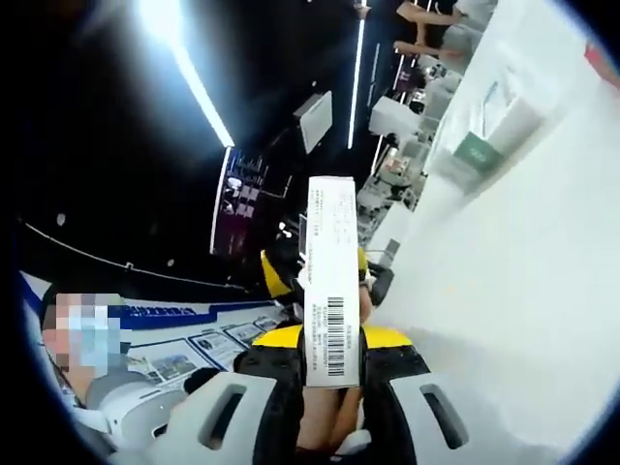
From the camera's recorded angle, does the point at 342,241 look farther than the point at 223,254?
No

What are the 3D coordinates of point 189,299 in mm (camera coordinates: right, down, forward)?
(-1875, 850, 2140)

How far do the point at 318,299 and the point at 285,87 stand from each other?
316.3 cm

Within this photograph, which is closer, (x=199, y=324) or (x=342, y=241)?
(x=342, y=241)

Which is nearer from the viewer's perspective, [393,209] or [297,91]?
[393,209]

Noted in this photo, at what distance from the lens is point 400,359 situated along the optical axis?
71 millimetres

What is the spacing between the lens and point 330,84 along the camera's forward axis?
300.9 centimetres

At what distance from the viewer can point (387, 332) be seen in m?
0.096

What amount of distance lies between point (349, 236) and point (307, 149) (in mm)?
3751

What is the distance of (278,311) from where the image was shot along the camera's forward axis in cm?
455.6

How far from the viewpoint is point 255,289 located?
434.3cm

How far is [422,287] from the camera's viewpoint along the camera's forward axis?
0.280m

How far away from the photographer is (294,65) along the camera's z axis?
7.015 feet

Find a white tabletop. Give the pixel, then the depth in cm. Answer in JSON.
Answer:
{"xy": [504, 291], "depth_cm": 10.7}

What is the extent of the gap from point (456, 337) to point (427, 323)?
0.231ft

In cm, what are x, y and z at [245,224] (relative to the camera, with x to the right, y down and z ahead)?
(-42.0, -5.6, 94.4)

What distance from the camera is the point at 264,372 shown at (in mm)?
63

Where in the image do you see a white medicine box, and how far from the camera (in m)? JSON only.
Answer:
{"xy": [330, 276], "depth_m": 0.110}

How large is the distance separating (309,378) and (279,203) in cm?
90.0
